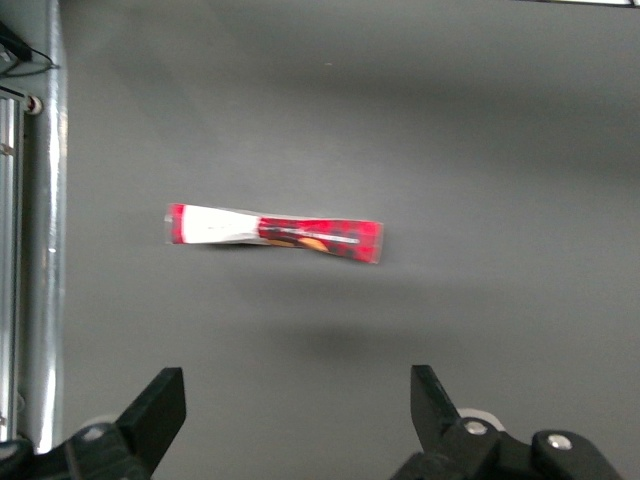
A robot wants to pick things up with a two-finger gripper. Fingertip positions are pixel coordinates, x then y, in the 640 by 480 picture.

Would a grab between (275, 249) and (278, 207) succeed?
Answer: Yes

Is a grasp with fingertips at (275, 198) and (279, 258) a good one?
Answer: Yes

